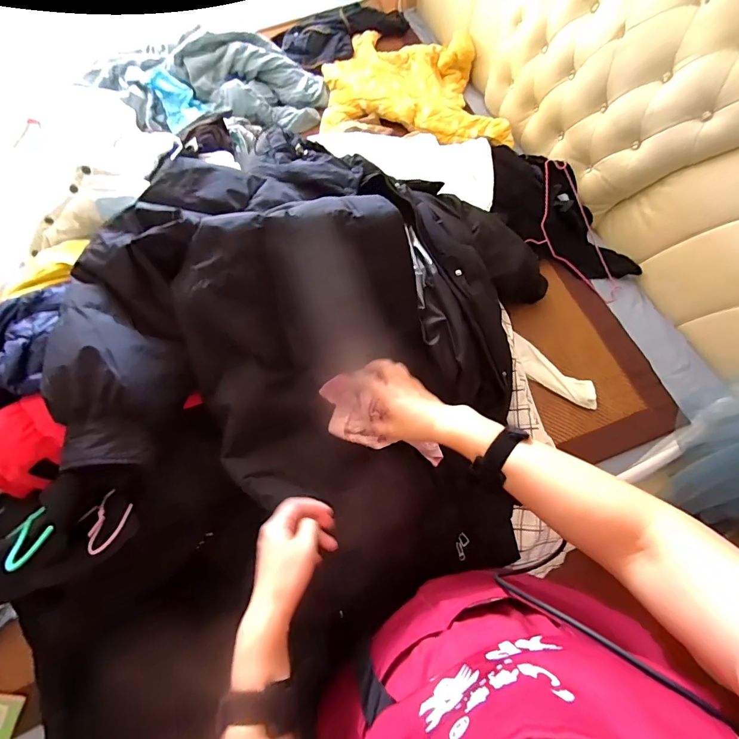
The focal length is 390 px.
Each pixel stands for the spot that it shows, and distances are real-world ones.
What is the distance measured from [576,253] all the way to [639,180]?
0.20 meters

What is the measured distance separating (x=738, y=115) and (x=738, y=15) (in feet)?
0.59

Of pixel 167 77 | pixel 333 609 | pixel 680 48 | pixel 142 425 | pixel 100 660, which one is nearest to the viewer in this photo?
pixel 142 425

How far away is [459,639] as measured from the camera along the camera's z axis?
1.124 ft

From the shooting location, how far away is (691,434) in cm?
92.5

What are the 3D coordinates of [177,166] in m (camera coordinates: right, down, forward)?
(-0.286, -0.303, 0.584)

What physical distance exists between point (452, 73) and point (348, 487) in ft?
4.34

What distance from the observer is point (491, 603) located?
1.221ft

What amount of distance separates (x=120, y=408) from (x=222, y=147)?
0.89 m

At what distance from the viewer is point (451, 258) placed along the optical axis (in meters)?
0.68

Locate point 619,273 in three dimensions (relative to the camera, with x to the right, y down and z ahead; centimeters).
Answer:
(64.0, -24.7, 100.3)

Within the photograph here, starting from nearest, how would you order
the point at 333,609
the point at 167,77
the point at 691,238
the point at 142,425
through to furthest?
the point at 142,425 < the point at 333,609 < the point at 691,238 < the point at 167,77

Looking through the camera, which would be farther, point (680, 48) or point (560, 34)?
point (560, 34)

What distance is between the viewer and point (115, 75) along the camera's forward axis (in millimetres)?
1152

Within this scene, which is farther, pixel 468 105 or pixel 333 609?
pixel 468 105

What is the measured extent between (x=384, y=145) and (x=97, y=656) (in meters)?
1.25

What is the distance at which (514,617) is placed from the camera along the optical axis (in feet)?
1.16

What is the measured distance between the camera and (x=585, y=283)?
1.00 metres

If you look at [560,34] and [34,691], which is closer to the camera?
[34,691]

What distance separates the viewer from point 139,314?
0.51 m

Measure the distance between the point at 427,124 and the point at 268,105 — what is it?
0.48 m

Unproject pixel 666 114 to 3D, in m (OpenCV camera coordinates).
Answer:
(0.622, -0.534, 0.820)

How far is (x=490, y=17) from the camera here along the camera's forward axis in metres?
1.09
